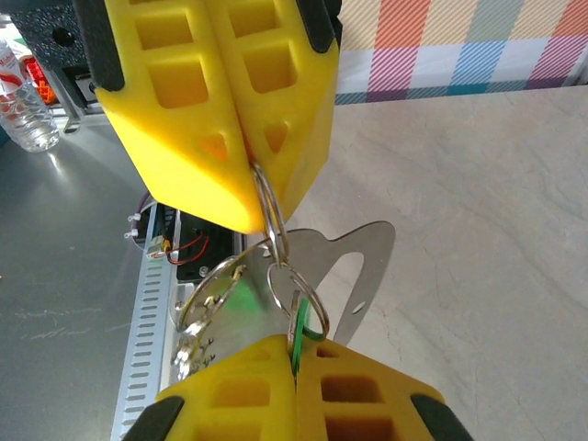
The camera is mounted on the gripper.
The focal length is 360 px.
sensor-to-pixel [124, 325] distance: 0.406 meters
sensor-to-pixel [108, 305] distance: 0.422 meters
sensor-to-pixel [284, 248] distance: 0.077 meters
